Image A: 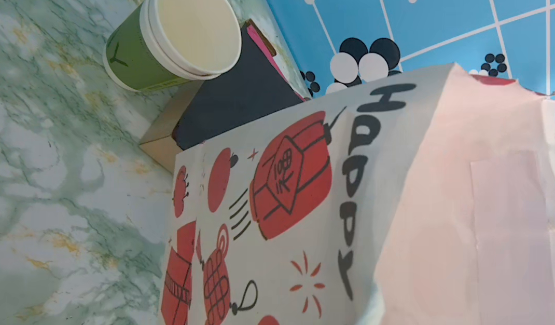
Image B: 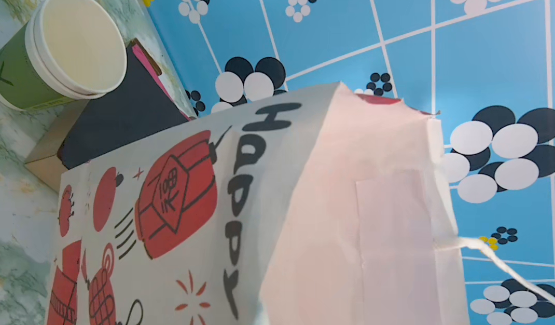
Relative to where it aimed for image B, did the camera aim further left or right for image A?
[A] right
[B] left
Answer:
[B] left
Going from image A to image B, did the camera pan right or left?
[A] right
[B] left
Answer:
[A] right
